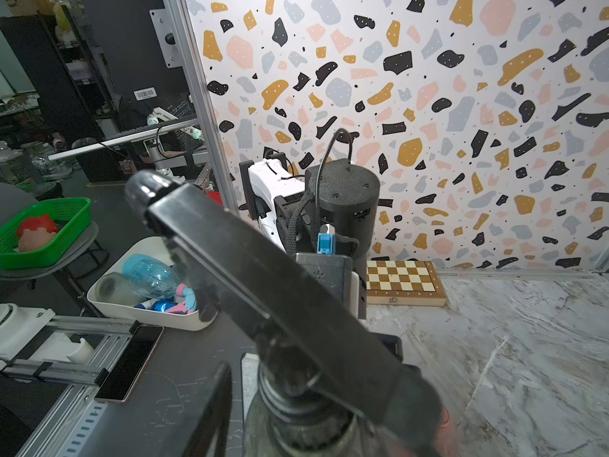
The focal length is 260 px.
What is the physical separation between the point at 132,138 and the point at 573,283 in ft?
3.848

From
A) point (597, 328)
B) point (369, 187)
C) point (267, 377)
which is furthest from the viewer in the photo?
point (597, 328)

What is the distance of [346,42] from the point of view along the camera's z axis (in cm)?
52.6

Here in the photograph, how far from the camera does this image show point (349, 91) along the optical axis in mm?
573

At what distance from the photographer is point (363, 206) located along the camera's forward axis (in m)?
0.202

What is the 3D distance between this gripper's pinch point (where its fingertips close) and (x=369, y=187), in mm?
150

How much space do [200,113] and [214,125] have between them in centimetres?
4.1

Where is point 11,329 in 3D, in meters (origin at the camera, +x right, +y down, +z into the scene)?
(-0.717, 0.231, 0.595)

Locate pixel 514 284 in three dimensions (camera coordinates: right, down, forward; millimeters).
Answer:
(531, 133, 675)

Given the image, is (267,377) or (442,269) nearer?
(267,377)

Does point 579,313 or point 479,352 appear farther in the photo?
point 579,313

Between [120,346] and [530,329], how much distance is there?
0.942 meters

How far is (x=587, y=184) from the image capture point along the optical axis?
627 mm

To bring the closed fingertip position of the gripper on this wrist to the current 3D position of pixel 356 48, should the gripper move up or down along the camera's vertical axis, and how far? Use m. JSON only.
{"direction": "up", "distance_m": 0.396}

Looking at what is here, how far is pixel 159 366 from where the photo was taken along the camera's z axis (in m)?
0.564

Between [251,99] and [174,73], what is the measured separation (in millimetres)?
250

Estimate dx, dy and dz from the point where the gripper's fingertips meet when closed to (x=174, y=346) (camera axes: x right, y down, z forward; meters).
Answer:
(-0.309, 0.213, 0.503)

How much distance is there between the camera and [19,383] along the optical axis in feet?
2.050

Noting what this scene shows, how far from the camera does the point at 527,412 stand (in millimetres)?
464

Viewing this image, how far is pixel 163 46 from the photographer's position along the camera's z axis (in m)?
0.623

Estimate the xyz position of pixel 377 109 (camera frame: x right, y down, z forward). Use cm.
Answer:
(16.4, -25.3, 58.8)

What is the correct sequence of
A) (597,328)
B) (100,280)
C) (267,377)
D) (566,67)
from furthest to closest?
(100,280)
(597,328)
(566,67)
(267,377)

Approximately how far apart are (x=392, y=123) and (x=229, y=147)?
404 millimetres

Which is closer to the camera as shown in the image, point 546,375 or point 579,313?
point 546,375

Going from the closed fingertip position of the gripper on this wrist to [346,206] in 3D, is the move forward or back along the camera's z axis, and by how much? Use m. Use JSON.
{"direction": "forward", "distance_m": 0.105}

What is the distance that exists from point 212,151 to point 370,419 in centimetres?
67.3

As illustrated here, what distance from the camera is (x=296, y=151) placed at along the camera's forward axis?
653mm
